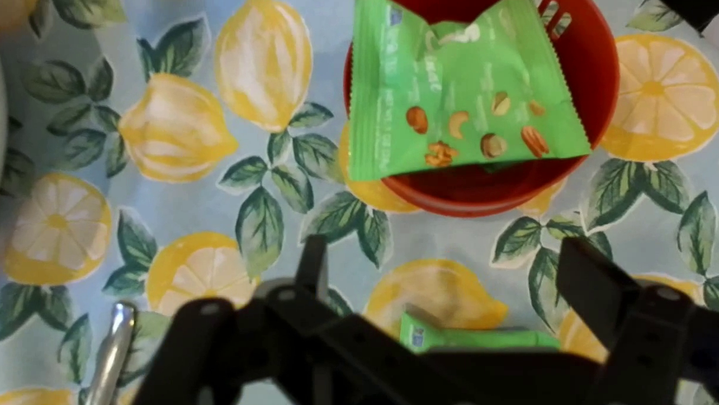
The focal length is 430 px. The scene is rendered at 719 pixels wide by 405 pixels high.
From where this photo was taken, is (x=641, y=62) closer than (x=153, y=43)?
Yes

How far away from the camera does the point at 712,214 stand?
0.794ft

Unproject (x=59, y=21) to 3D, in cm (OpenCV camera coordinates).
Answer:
(-21.5, -13.0, 31.2)

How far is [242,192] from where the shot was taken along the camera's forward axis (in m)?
0.282

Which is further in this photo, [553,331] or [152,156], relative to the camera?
[152,156]

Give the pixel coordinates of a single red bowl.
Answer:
[480,195]

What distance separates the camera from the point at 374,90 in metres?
0.200

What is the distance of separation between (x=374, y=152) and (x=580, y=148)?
0.293 ft

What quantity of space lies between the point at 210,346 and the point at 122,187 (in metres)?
0.239

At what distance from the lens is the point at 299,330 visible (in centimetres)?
9.9

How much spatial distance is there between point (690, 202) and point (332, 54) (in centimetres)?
22.9

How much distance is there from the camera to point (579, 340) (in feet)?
0.809

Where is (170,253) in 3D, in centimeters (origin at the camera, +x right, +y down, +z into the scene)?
(-12.3, 3.3, 28.4)

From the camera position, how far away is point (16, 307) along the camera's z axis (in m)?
0.286

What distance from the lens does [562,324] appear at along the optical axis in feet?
0.816

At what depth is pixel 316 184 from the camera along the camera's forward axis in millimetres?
276

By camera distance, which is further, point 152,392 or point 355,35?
point 355,35

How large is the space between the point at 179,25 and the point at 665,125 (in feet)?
1.028
